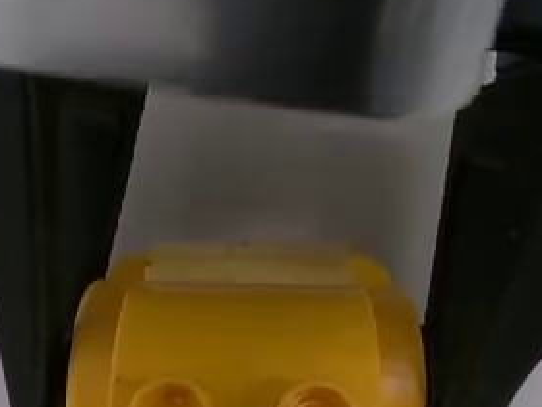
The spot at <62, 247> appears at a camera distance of 11 centimeters.
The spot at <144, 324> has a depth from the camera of 9 centimeters.
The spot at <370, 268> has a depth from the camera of 11 centimeters.
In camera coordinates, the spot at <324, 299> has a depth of 10 centimeters.
